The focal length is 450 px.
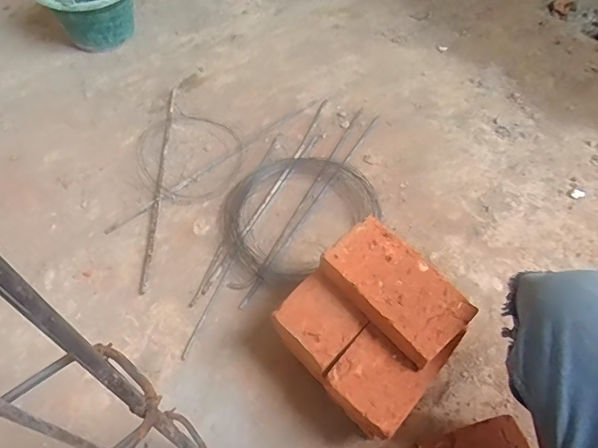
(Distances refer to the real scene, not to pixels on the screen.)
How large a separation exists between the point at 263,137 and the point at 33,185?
1.629 ft

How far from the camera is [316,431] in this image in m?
0.681

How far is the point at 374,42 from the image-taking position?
117.5cm

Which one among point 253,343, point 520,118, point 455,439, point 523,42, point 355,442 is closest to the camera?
point 455,439

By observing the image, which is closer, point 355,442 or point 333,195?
point 355,442

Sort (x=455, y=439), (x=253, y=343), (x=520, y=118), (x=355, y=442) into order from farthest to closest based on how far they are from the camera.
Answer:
(x=520, y=118) > (x=253, y=343) > (x=355, y=442) > (x=455, y=439)

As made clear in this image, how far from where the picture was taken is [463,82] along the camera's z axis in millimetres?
1108

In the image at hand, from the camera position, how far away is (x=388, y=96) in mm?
1072

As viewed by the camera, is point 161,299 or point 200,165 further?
point 200,165

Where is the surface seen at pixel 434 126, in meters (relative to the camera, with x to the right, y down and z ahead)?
(0.315, -0.228, 1.036)

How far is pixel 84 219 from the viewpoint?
87.6 cm

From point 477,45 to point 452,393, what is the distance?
0.896 meters

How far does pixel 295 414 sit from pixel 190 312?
0.796 ft

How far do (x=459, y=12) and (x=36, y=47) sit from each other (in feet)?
3.760

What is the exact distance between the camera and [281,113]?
1013mm

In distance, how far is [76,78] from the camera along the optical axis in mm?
1082

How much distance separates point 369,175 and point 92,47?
792mm

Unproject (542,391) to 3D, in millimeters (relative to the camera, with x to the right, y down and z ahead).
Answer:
(243, 168, 457)

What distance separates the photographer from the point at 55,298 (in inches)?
30.67

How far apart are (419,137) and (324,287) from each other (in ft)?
1.700

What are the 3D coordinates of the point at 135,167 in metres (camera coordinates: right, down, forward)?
(-0.342, -0.118, 0.921)

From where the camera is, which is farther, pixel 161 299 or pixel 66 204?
pixel 66 204

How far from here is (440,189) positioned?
0.934 meters
